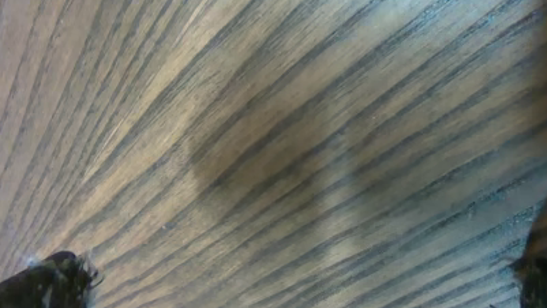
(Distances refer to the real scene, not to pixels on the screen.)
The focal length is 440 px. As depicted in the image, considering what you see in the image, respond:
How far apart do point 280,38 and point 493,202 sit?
0.196ft

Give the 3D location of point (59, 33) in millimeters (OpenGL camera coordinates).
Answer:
(-61, 35, -130)

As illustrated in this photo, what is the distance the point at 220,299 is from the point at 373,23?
0.354 feet

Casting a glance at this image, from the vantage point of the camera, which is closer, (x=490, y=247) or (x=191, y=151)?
(x=490, y=247)

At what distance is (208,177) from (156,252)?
45 mm

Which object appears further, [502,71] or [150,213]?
[150,213]

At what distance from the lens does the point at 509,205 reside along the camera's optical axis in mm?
93

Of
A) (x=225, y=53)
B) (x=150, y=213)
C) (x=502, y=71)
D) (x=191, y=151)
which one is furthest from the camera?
(x=150, y=213)

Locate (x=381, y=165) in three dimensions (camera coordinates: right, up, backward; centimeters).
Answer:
(2.5, -0.3, -10.3)

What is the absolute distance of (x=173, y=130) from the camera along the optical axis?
0.418 ft

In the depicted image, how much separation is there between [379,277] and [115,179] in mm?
89

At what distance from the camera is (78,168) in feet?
0.512

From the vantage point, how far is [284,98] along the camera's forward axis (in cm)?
10.6

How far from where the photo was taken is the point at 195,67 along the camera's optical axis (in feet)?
0.372

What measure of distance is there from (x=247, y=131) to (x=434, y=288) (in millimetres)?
62

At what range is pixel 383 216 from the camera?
0.109 meters

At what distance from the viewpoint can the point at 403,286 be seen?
0.117 m

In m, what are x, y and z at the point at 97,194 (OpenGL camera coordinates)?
(-0.060, -0.013, -0.158)

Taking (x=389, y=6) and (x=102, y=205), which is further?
(x=102, y=205)

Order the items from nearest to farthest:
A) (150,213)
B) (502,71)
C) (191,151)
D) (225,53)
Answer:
1. (502,71)
2. (225,53)
3. (191,151)
4. (150,213)

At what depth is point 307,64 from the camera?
0.099 m

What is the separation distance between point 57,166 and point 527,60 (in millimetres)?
150

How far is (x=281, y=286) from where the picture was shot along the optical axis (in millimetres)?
138
